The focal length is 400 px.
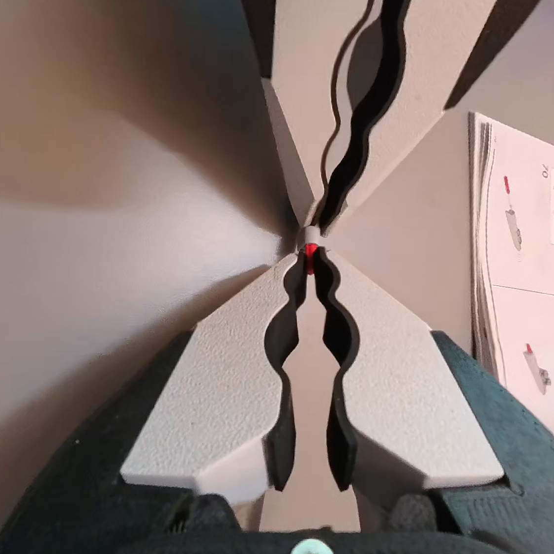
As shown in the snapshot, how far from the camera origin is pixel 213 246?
0.160 meters

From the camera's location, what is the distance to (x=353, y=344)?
0.089 meters

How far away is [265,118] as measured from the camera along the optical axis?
0.575 ft

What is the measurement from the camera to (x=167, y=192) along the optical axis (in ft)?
0.508

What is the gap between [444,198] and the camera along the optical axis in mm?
217

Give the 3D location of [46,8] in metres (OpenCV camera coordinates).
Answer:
(-0.076, -0.090, 0.144)

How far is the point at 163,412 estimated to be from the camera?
0.075 metres

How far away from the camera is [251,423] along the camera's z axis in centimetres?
7.2

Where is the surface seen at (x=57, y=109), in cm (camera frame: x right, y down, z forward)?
(-7.2, -5.6, 14.3)

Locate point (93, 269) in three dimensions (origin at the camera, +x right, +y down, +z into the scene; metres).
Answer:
(-0.061, -0.002, 0.142)

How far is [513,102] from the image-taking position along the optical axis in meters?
0.252

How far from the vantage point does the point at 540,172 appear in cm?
25.5
